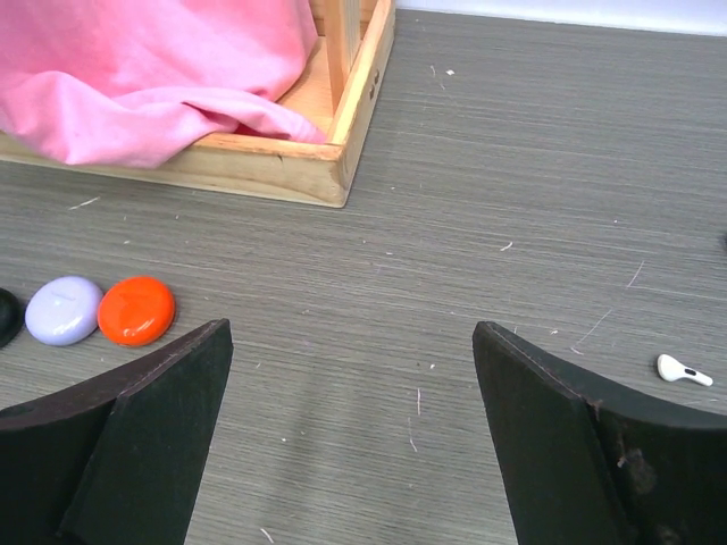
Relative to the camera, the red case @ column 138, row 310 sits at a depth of 291 mm.
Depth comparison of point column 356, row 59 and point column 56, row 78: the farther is point column 356, row 59.
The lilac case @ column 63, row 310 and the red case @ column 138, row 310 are 51 mm apart.
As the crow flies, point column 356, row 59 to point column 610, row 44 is 285 mm.
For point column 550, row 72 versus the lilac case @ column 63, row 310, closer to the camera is the lilac case @ column 63, row 310.
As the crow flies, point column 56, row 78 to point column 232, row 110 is 114 mm.
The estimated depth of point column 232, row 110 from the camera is 325 mm.
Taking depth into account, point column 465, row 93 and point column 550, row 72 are 93 mm apart.
